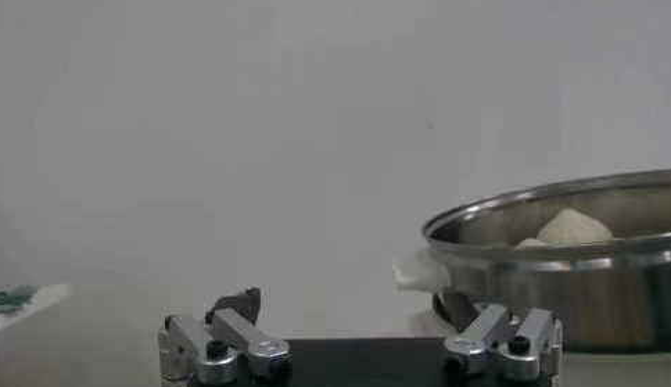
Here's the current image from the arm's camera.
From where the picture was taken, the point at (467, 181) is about 72 centimeters away.
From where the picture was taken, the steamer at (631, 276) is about 28 centimeters away.
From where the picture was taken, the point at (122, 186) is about 73 centimeters away.
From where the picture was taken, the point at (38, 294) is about 57 centimeters away.
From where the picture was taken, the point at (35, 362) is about 76 centimeters away.
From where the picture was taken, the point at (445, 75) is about 71 centimeters away.
